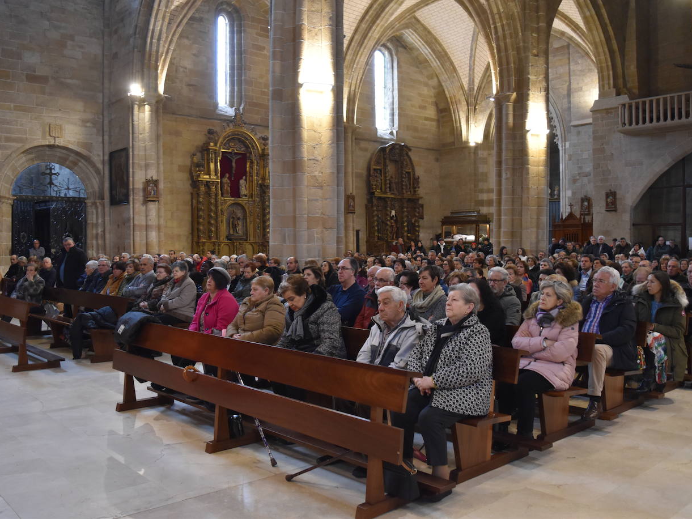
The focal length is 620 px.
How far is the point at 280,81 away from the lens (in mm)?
9904

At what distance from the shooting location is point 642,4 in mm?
17206

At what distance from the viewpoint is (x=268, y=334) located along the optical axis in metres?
5.07

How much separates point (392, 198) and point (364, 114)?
130 inches

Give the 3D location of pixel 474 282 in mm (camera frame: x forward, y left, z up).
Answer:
(4505, -935, -168)

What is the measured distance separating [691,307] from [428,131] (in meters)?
19.6

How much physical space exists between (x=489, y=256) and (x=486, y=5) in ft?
25.8

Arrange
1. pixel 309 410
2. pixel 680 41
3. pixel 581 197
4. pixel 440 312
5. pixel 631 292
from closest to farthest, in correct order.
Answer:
pixel 309 410 → pixel 440 312 → pixel 631 292 → pixel 680 41 → pixel 581 197

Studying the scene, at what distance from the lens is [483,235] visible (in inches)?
748

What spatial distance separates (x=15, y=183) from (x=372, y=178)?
1180 centimetres

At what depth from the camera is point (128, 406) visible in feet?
17.7

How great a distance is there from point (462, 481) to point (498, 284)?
238 cm

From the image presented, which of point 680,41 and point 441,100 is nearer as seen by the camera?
point 680,41

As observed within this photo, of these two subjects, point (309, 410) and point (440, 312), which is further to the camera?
point (440, 312)

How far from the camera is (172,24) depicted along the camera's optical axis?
17515 millimetres

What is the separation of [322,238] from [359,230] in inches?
502

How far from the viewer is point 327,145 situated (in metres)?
9.99

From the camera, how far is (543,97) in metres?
15.3

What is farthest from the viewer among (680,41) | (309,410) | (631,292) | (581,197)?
(581,197)

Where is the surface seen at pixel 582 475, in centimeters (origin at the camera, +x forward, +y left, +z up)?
(386, -148, -135)

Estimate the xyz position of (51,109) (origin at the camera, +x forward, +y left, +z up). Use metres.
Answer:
(17.05, 8.18, 4.19)

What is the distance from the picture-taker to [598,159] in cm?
1737

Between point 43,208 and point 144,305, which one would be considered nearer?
point 144,305
